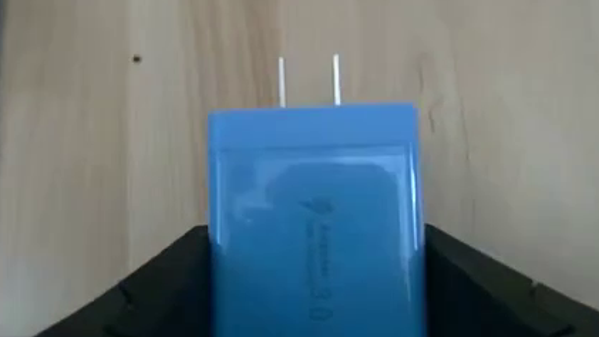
Input: Depth to the blue plug block @ (x=316, y=249), please. Give it in cm. Leave out the unit.
Output: 9.2
Input: camera to the spot at (x=64, y=221) distance pls
Give it in cm. Leave out the unit.
Output: 13.0
Input: Along the viewing direction, how far away is the spot at (x=178, y=140), in cm? Leave out the unit.
Output: 12.9
Input: For this image, determine the depth of the spot at (x=108, y=263). Give it in cm. Leave out the unit.
Output: 12.7
Input: Which object has the greater depth, the spot at (x=507, y=323) or the spot at (x=226, y=268)?
Output: spot at (x=226, y=268)
Input: How far back from the lens is the spot at (x=500, y=107), in cm? Leave out the unit.
Output: 12.0
